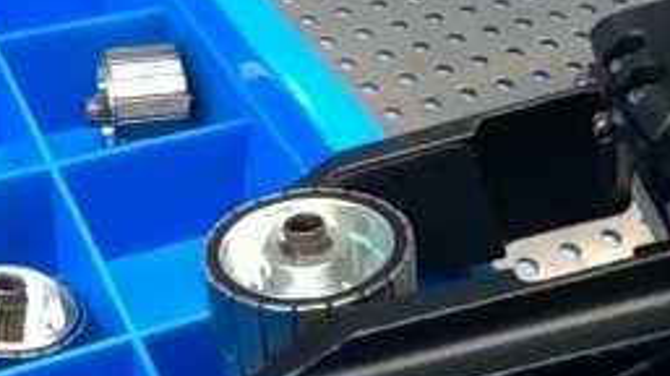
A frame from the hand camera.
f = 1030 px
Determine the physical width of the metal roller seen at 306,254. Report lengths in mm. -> 34mm.
